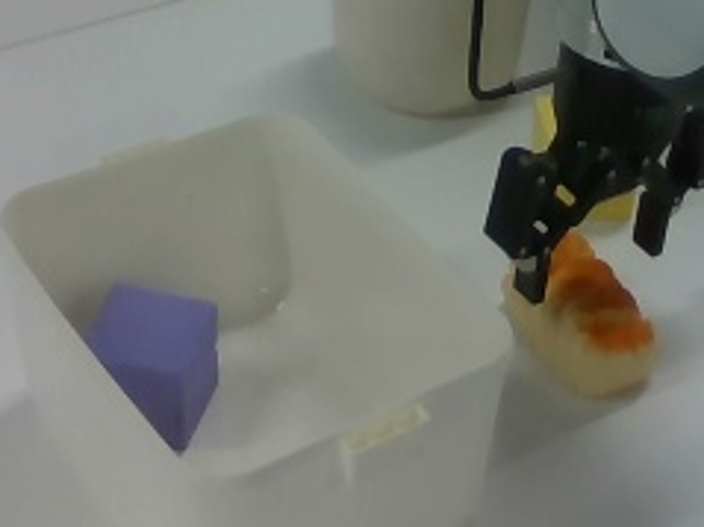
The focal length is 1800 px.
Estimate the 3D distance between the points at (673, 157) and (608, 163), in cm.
8.7
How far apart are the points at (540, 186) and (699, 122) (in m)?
0.116
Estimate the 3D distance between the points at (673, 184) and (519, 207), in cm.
11.0
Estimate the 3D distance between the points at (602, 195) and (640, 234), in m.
0.083
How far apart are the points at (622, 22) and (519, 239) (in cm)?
23.1
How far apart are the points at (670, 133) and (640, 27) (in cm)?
20.2
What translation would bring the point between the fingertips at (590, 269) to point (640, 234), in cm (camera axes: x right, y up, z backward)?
3.1, 1.8, -2.5
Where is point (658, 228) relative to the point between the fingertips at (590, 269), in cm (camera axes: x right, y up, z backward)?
4.1, 2.4, -0.9
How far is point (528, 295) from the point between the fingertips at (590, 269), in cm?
5.3
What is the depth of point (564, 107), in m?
0.980
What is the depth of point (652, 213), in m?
1.076
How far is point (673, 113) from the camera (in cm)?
97.4
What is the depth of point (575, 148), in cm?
98.3
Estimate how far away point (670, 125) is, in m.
0.977
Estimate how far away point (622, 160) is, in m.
1.011
